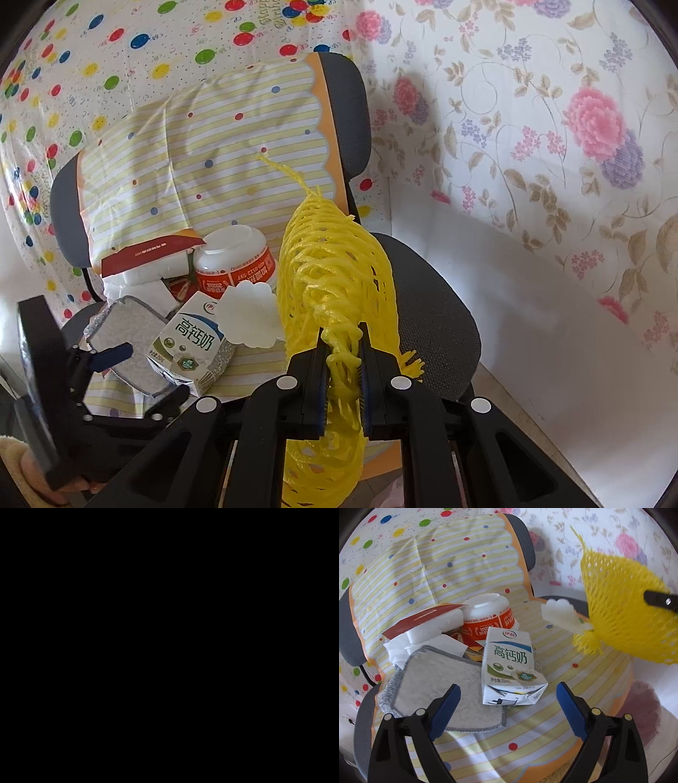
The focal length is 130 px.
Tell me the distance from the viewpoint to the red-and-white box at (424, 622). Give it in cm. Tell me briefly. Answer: 16.1 cm or so.
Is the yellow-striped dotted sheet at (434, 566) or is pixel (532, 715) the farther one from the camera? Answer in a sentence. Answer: The yellow-striped dotted sheet at (434, 566) is further away.
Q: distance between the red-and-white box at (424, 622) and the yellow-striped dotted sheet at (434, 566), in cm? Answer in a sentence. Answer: My estimate is 19.0 cm.
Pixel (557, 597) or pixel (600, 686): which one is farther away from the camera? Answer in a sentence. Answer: My answer is pixel (557, 597).
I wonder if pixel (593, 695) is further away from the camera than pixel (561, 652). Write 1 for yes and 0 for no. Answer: 0
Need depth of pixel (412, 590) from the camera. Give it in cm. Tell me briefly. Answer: 22.8 cm or so.
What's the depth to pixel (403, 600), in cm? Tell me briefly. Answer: Looks like 22.3 cm.
